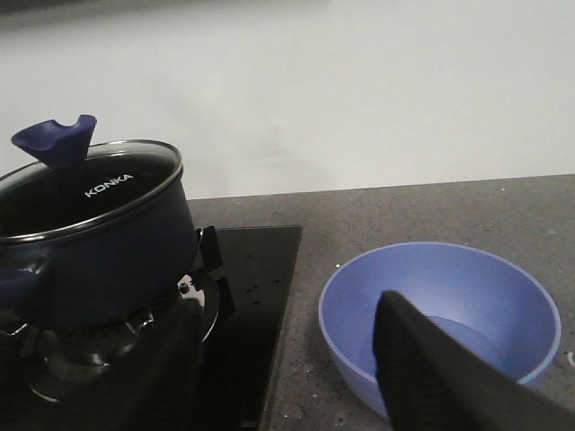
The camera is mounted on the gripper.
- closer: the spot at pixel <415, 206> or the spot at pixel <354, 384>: The spot at pixel <354, 384>
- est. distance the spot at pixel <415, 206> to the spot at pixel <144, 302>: 34.8 centimetres
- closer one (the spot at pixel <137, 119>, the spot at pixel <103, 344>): The spot at pixel <103, 344>
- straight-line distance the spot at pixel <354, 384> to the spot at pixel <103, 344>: 20.6 centimetres
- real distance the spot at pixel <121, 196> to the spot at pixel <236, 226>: 26.0 centimetres
